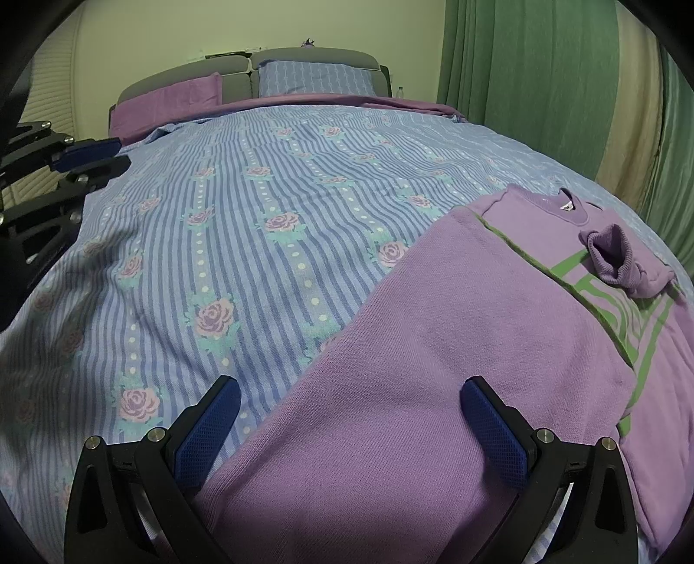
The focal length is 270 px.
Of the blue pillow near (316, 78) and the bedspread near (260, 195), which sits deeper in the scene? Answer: My answer is the blue pillow.
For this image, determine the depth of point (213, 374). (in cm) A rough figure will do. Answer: It's 14cm away.
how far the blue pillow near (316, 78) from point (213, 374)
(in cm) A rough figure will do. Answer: Roughly 216cm in a straight line.
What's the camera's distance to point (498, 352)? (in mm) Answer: It's roughly 143mm from the lens.
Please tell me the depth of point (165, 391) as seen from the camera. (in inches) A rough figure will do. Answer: It's about 5in away.
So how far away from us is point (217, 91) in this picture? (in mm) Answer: Roughly 1213mm.
